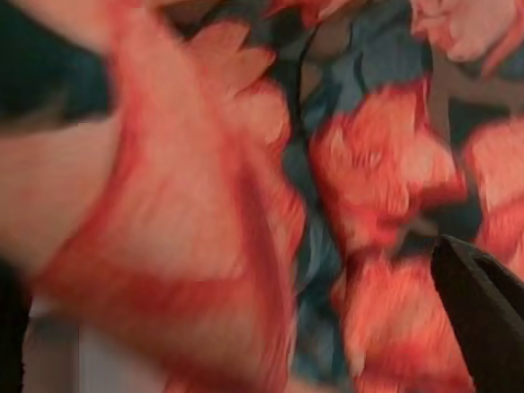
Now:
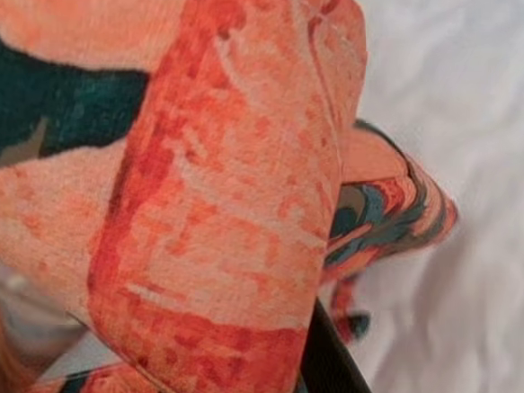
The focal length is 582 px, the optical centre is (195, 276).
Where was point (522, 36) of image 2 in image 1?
out of view
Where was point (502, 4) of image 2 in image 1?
out of view
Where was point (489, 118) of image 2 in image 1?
out of view
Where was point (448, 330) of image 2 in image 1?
out of view
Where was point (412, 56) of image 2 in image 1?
out of view
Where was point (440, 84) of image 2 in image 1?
out of view
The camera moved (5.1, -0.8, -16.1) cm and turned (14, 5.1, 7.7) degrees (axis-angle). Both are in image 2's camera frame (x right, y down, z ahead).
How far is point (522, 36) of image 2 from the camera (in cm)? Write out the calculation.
In image 1: out of view, so can't triangulate
Depth by eye ≈ 36.6 cm
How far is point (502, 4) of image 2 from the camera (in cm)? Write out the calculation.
In image 1: out of view, so can't triangulate
Depth by eye ≈ 37.1 cm
